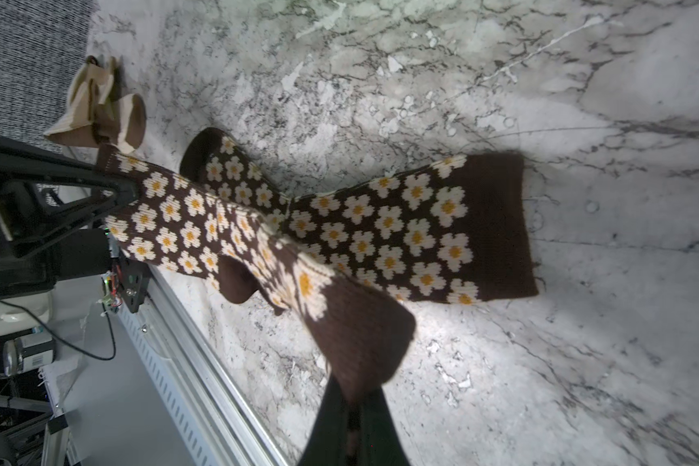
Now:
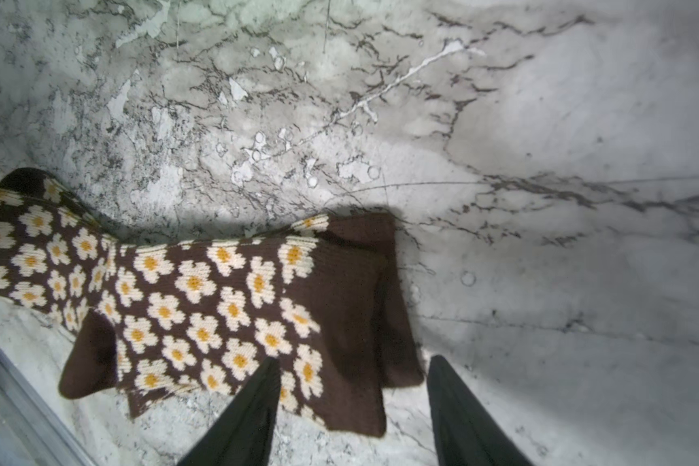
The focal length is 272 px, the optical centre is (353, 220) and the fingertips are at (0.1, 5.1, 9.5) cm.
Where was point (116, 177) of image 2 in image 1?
[279, 134]
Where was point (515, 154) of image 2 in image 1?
[646, 102]
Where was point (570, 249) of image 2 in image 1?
[697, 180]
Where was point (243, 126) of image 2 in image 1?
[395, 91]
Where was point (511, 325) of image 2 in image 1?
[632, 246]
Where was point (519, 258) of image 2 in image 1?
[644, 189]
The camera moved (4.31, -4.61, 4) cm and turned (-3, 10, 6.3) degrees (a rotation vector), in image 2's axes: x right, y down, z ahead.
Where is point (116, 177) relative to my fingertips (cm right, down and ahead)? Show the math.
Same point in image 1: (279, 134)
Lens distortion: small
With the camera's turn undone = (279, 134) rotated by (3, -10, -6.3) degrees = (212, 124)
Disparity in x = 212 - 116 = 96 px
Pixels from centre = 212 - 353 = -141 px
Depth = (focal length * move right - pixels from centre * move ahead) / disparity = (272 * 4.31 - (-141) * 4) / 96 = (1172.32 - (-564)) / 96 = 1736.32 / 96 = 18.1 cm
Right of the camera ~ -15.8 cm
Down from the camera ~ -2.6 cm
From the fingertips = (right, down, depth) - fingertips = (-15.8, -2.6, 18.1) - (0.1, 5.1, 9.5) = (-15.9, -7.7, 8.6) cm
Between the fingers? no
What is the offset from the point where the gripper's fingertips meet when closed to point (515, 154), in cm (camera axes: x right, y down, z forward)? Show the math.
Same point in image 1: (646, 102)
Lens distortion: small, but non-square pixels can throw off triangulation
Depth ~ 9.8 cm
Right of the camera ~ 5.8 cm
Down from the camera ~ -2.2 cm
From the fingertips = (right, down, depth) - fingertips = (5.8, -2.2, 9.8) - (0.1, 5.1, 9.5) = (5.7, -7.3, 0.3) cm
Between the fingers? no
